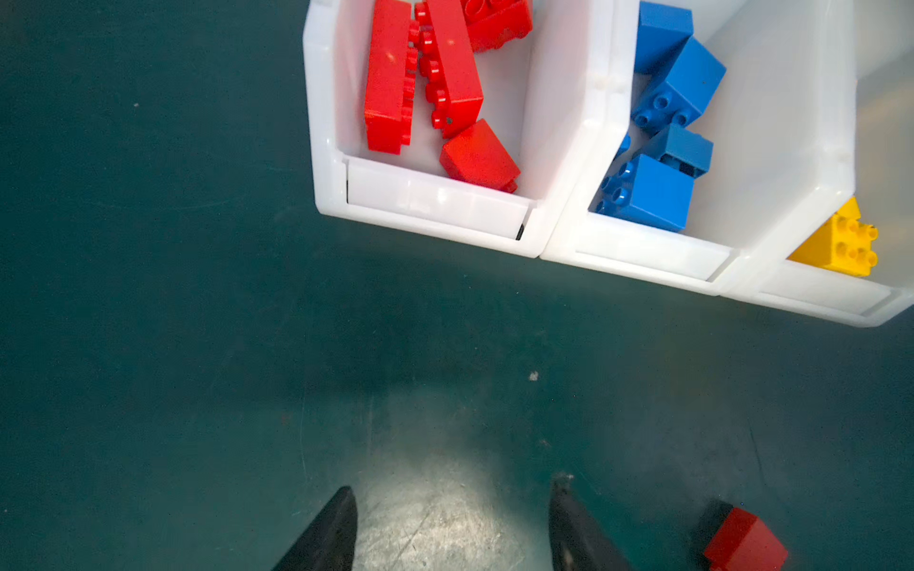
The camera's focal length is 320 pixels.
What is the separation between the fingertips and the blue lego at x=680, y=90? (in millimetres) No need to be exact.
=> about 238 mm
which direction should the robot hand go, and how much, to face the red lego at x=744, y=548 straight on
(in millimetres) No need to be exact.
=> 184 mm right and 135 mm down
How far does the hand have to reach forward to get level with the red lego at x=744, y=548? (in millimetres) No need to be exact.
=> about 50 mm
